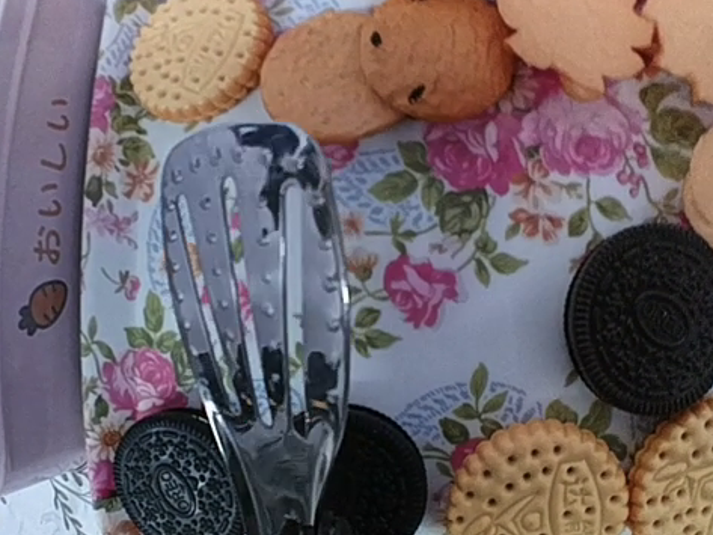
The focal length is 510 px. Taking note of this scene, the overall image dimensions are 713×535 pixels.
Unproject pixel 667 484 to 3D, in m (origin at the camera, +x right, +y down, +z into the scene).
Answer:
(0.079, 0.053, 0.105)

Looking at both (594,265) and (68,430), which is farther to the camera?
(68,430)

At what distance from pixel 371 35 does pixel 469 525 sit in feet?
0.420

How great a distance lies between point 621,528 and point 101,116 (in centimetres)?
19.0

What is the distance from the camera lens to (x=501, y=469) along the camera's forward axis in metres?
0.115

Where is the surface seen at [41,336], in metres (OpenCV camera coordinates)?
(-0.091, 0.020, 0.128)

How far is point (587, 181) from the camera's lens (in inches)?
4.88

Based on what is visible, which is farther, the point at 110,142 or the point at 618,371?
the point at 110,142

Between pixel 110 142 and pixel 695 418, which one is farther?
pixel 110 142

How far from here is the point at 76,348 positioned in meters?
0.142

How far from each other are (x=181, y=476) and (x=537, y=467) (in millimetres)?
95

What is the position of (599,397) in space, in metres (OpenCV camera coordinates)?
(0.060, 0.031, 0.114)

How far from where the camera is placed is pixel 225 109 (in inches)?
5.68

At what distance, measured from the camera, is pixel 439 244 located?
13.1cm

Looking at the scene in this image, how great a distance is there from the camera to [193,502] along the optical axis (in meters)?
0.129

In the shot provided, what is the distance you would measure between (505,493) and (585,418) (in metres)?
0.029

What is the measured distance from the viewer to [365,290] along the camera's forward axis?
13.5 centimetres

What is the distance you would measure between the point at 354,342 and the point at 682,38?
0.394 feet

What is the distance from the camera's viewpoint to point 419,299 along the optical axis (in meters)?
0.132

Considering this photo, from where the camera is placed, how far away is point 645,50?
0.379 ft
